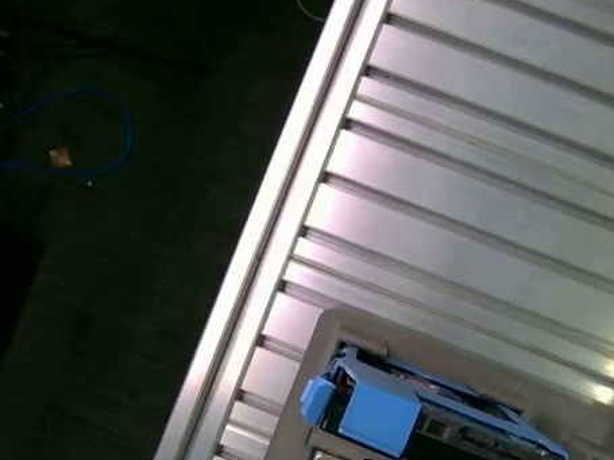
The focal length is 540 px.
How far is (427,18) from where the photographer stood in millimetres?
372

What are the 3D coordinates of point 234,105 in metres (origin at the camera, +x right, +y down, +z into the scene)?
(-0.158, -0.273, 1.223)

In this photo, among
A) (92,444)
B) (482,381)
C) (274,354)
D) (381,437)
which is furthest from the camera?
(92,444)

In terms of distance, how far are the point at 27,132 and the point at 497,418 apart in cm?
128.4

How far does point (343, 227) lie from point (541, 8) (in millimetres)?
203

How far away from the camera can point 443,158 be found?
0.361m

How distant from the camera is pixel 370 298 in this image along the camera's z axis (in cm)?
35.7

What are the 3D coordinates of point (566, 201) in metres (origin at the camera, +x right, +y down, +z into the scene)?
(0.175, -0.020, 0.348)

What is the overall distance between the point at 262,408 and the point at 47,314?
101.6 centimetres

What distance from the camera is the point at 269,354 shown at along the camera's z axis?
36.0 cm

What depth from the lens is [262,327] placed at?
366mm

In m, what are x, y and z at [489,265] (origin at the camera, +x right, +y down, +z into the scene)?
(0.123, 0.024, 0.350)

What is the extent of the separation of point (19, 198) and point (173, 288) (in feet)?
1.326

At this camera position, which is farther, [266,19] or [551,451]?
[266,19]

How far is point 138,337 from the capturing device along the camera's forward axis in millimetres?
1188

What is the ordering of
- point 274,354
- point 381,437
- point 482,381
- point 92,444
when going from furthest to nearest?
point 92,444 → point 274,354 → point 482,381 → point 381,437

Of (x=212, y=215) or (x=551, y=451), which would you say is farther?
(x=212, y=215)

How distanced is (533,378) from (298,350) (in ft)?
0.524

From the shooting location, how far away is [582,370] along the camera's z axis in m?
0.338

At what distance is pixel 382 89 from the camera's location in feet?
1.218

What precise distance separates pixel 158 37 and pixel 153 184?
1.099 ft

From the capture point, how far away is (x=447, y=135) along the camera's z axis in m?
0.363
